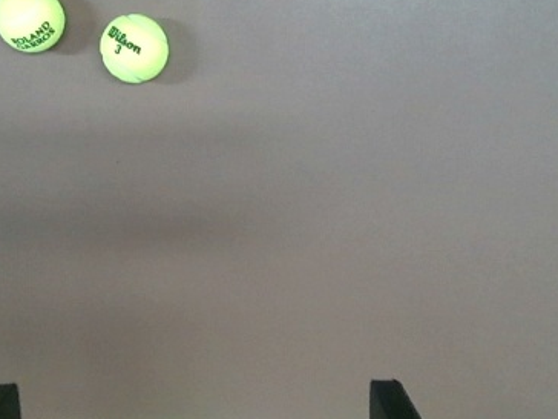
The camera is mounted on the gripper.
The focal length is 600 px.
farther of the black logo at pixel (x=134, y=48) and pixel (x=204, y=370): pixel (x=204, y=370)
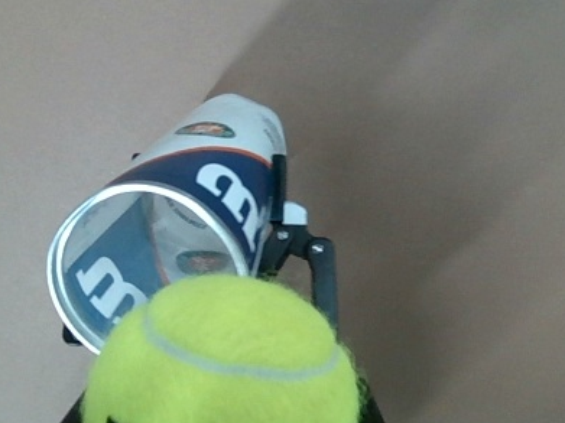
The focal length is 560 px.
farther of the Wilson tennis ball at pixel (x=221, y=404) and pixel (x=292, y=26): pixel (x=292, y=26)
